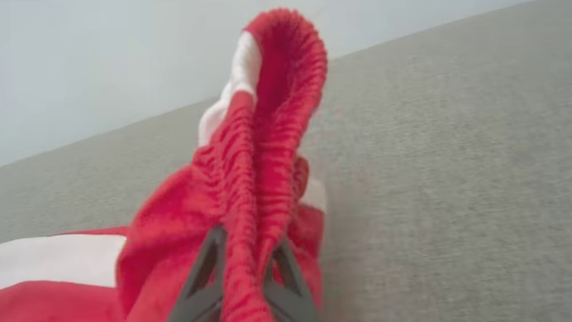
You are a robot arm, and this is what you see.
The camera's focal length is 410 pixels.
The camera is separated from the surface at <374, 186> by 20 centimeters.
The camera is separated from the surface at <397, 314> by 14 centimeters.
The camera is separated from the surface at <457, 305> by 14 centimeters.
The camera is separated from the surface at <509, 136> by 20 centimeters.
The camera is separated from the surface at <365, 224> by 18 centimeters.
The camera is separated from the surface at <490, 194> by 18 centimeters.
